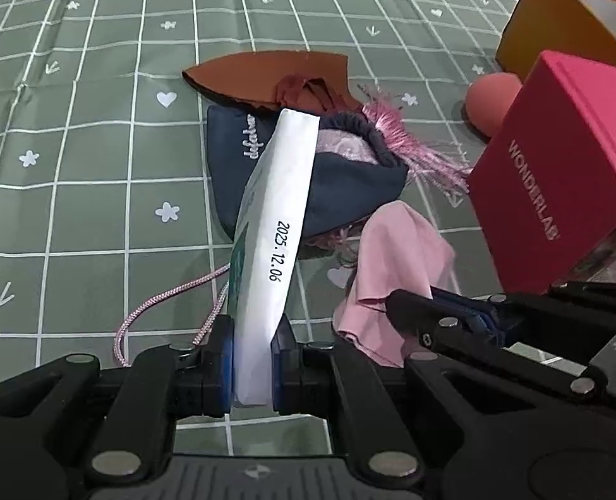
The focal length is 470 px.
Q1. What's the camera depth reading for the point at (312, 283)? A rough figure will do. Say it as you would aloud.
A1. twenty-five centimetres

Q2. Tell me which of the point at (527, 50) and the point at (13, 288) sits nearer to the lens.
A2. the point at (13, 288)

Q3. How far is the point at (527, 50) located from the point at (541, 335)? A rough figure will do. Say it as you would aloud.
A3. thirty-one centimetres

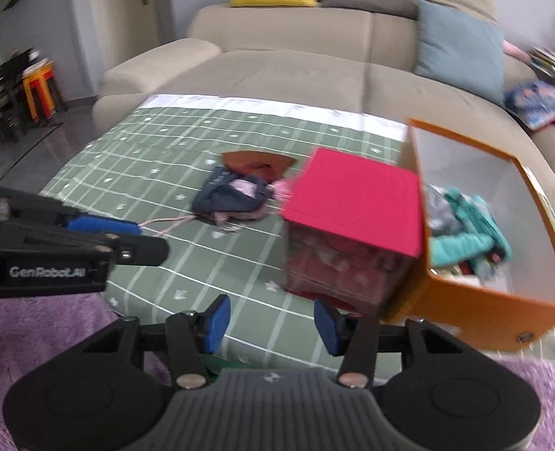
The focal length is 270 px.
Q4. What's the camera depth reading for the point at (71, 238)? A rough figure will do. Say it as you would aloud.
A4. nine centimetres

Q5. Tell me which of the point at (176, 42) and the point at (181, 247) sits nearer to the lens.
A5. the point at (181, 247)

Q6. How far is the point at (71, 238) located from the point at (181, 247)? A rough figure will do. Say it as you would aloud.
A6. twenty-six centimetres

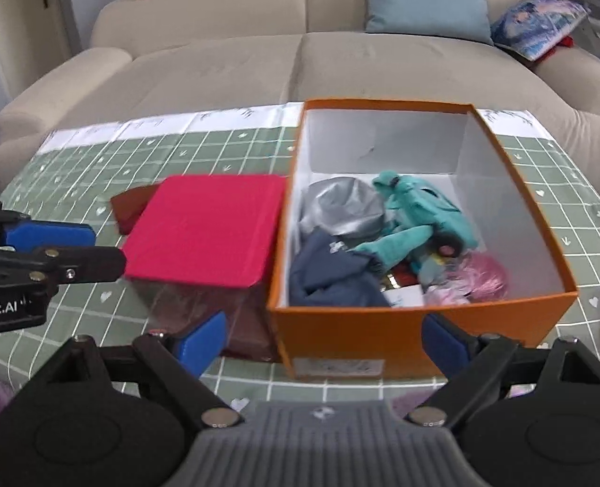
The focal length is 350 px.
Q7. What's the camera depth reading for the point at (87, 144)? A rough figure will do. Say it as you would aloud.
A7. sixty-four centimetres

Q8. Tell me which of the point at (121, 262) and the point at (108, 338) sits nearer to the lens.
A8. the point at (121, 262)

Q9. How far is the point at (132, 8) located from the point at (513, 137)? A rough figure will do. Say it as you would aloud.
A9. one hundred forty-three centimetres

